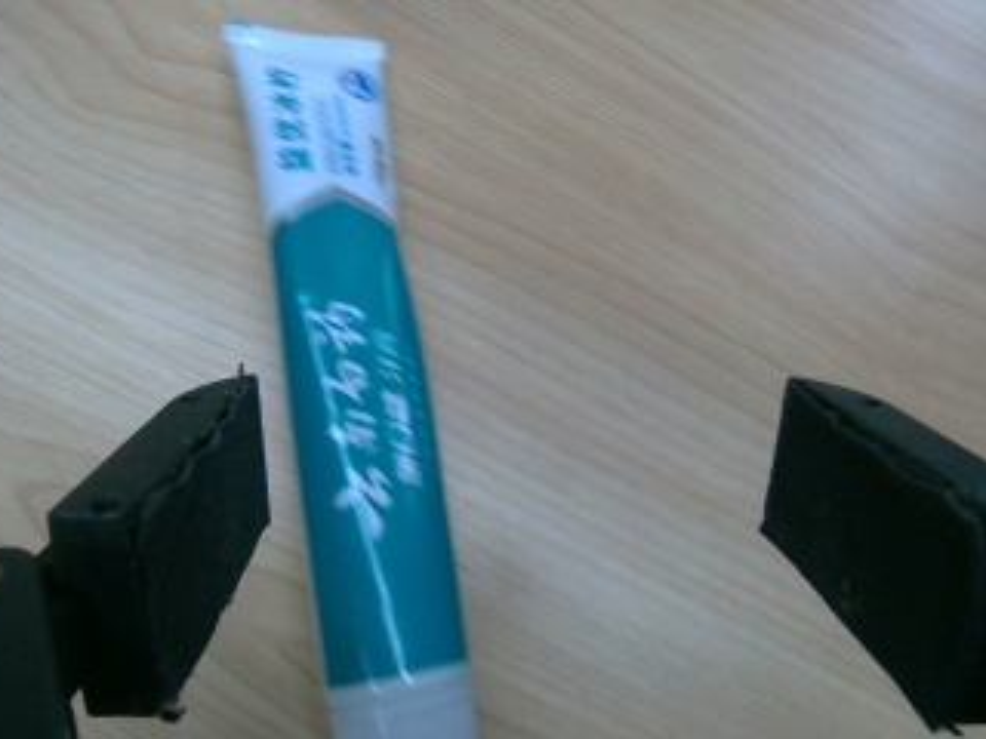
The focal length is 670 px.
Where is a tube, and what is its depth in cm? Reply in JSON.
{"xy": [355, 417], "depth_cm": 14.5}
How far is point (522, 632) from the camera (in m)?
0.157
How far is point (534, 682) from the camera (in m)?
0.154
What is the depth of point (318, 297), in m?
0.152
